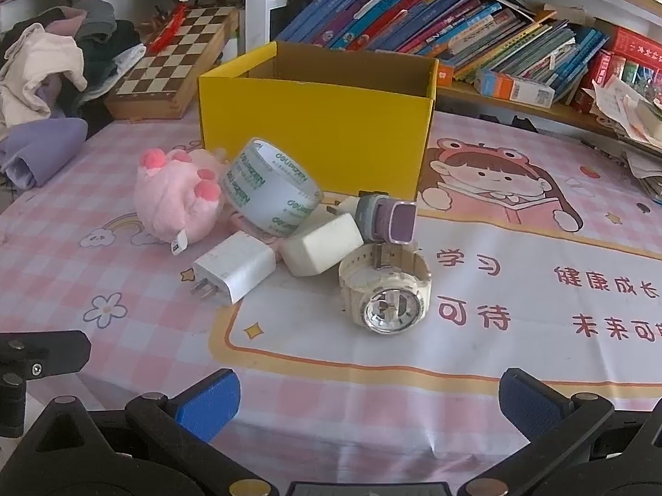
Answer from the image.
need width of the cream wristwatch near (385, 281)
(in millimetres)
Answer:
61 millimetres
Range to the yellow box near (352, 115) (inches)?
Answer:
13.9 inches
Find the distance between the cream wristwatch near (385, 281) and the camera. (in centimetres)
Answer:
26.1 centimetres
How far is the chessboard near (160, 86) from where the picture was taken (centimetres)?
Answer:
51.5 centimetres
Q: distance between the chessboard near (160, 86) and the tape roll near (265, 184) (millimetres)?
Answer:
398 millimetres
